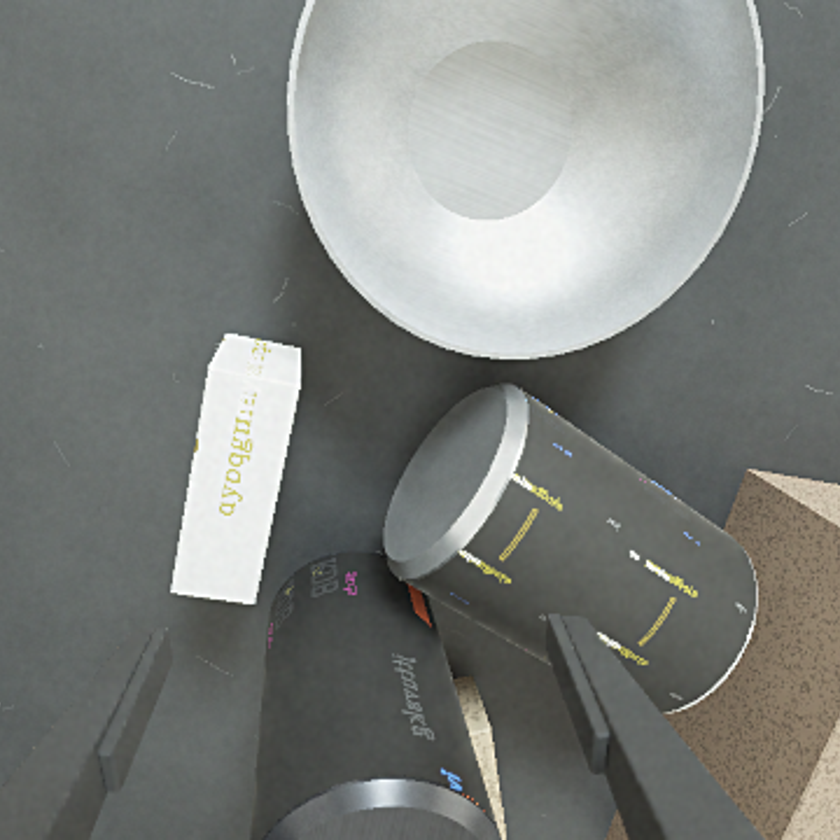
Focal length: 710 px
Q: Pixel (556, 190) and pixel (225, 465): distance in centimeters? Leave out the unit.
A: 14.5
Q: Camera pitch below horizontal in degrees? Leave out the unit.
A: 70
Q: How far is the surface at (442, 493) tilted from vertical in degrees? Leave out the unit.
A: 0
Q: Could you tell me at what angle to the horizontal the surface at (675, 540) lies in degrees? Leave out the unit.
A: 49
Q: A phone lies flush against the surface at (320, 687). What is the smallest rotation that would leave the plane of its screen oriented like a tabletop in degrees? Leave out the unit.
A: 90
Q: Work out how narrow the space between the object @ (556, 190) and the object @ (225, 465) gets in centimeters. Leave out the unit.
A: 3.1
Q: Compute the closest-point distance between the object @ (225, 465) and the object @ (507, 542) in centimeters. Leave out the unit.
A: 4.0
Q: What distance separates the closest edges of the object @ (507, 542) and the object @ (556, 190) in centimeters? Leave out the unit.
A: 1.3
